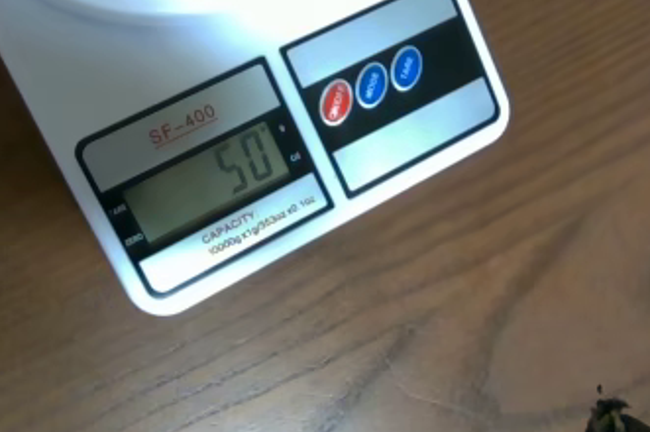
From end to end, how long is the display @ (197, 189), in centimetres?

It measures roughly 5.1 centimetres.

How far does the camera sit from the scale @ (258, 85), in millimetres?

207 millimetres or so.

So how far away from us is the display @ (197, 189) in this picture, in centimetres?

20.4 centimetres from the camera.

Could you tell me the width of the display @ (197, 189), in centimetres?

Around 2.0 centimetres, I'd say.

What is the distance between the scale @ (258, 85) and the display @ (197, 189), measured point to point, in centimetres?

3.9 centimetres or so.

